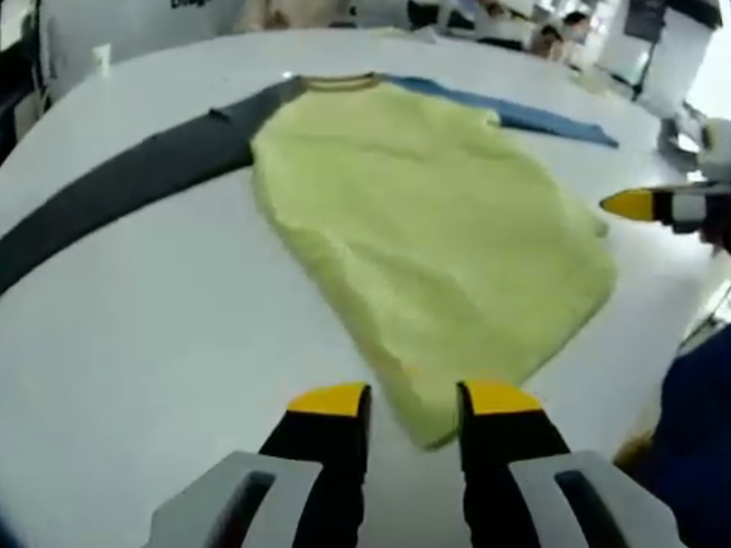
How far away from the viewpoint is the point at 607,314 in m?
0.152

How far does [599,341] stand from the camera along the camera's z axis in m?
0.146

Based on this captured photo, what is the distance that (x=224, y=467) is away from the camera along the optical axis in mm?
62

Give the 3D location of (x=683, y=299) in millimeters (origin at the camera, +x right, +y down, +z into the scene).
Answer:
(205, 24, 131)

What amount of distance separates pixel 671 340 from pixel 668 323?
1.2 centimetres

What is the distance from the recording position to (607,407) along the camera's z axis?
12.5 cm

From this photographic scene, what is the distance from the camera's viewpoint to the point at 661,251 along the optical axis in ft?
0.515

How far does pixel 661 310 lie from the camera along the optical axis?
13.6 cm

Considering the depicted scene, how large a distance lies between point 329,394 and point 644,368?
17.0 centimetres

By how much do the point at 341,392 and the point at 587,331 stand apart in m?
0.145

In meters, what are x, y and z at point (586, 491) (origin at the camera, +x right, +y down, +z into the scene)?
(0.045, 0.050, 0.045)

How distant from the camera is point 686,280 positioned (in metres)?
0.137

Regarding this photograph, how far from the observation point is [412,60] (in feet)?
1.547

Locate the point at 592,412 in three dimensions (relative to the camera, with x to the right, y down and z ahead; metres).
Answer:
(0.116, 0.078, 0.127)

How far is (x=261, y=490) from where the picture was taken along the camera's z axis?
0.062 meters
